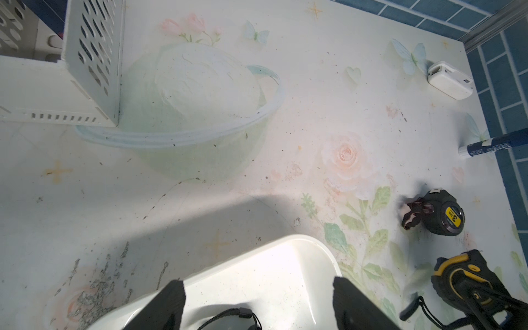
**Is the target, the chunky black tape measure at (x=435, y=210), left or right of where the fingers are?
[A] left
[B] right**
B

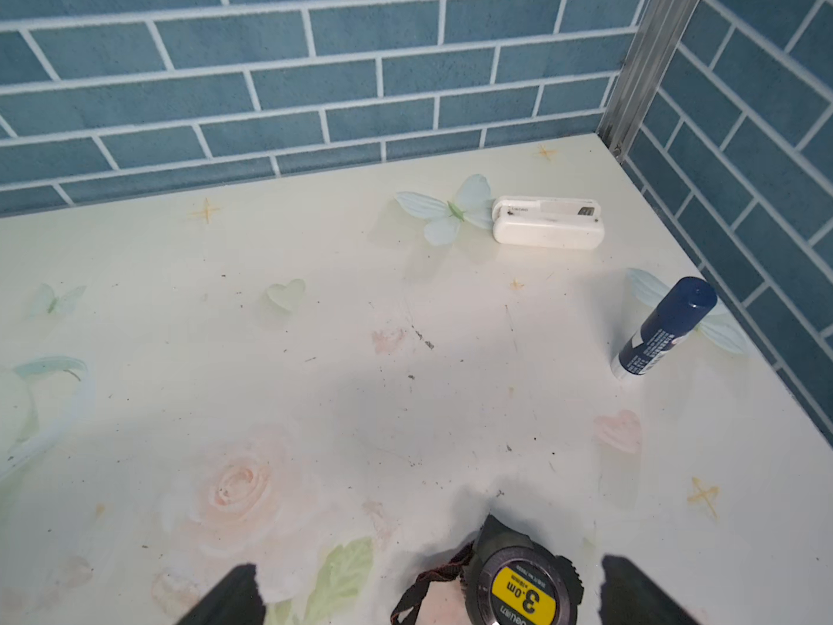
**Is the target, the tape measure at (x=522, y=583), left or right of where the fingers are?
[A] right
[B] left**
A

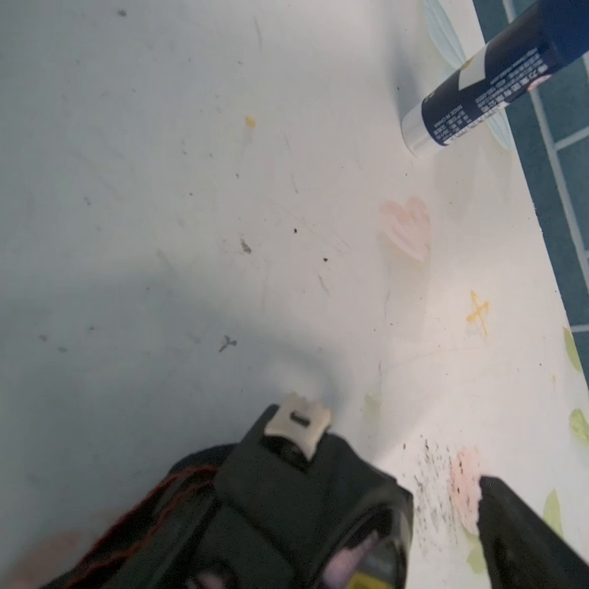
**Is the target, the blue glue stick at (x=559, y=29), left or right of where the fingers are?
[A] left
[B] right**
B

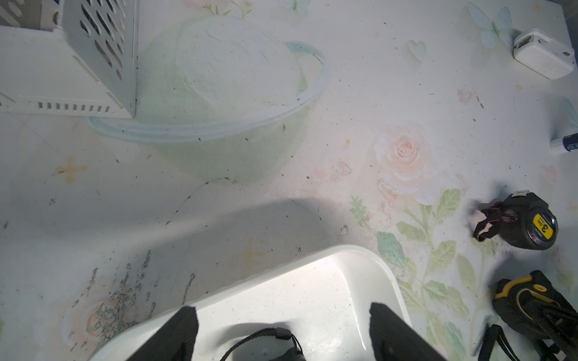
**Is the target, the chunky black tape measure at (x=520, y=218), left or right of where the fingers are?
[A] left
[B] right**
B

